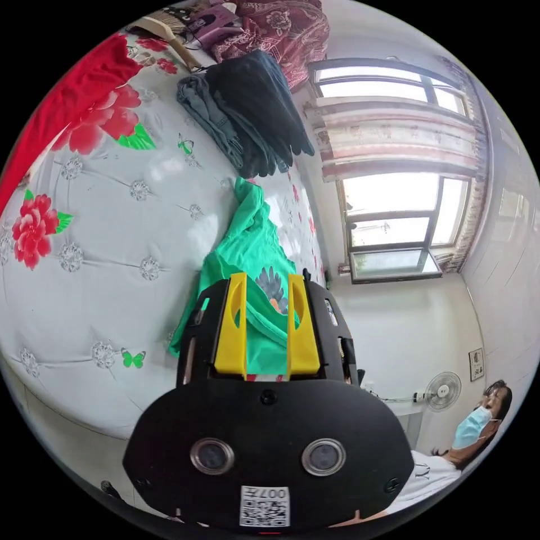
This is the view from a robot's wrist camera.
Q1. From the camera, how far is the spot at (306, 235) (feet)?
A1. 4.3

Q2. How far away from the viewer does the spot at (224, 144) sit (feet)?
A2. 1.1

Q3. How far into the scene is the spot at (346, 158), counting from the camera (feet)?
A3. 4.1

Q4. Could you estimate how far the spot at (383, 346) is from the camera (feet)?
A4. 5.8

